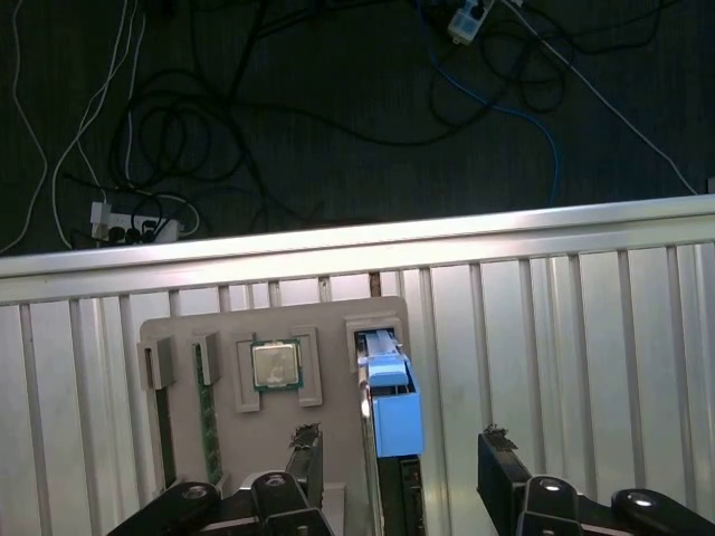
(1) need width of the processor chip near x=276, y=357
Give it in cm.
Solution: 3.5 cm.
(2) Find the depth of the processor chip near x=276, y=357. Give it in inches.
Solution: 12.9 in.
